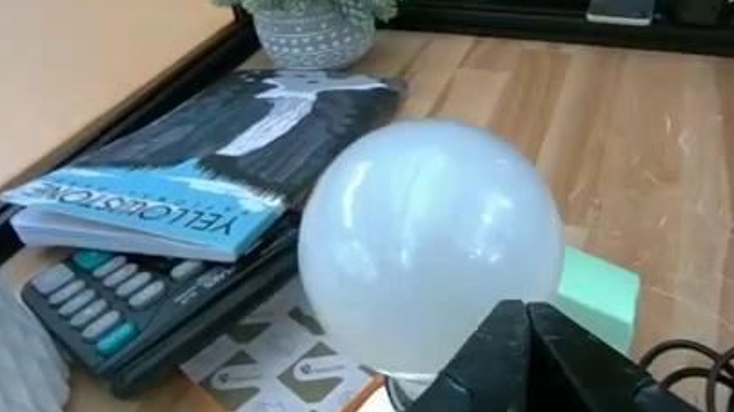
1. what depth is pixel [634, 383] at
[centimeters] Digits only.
6.6
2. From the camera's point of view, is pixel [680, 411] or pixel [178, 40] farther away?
pixel [178, 40]
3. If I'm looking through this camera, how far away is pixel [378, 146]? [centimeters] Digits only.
13.7
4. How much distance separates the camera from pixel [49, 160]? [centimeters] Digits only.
44.8
